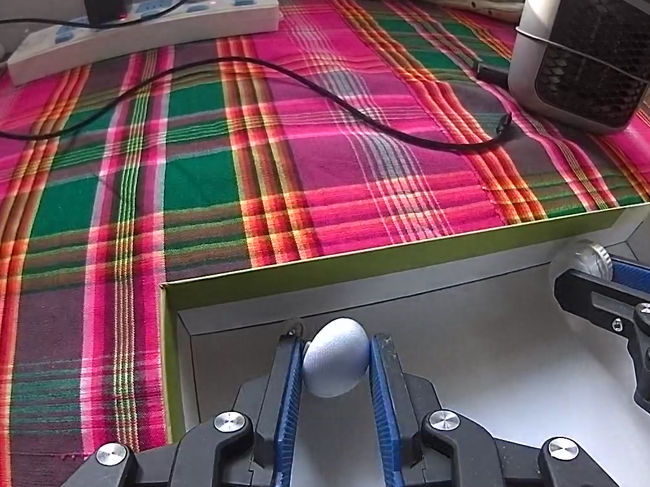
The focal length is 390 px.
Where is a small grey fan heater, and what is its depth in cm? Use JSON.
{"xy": [593, 30], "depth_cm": 19.1}
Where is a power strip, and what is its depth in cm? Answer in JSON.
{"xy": [247, 10], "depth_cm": 27.7}
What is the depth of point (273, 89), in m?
0.235
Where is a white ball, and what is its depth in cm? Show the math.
Location: (335, 360)
Endpoints: (312, 393), (361, 325)
Size in pixels = sqrt((361 - 312)^2 + (393 - 325)^2) = 84 px
Actual size ≈ 2.5 cm
Depth = focal length * actual size / size in pixels = 390 * 2.5 / 84 = 11.6 cm
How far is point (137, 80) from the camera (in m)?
0.242
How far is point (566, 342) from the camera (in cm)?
14.4
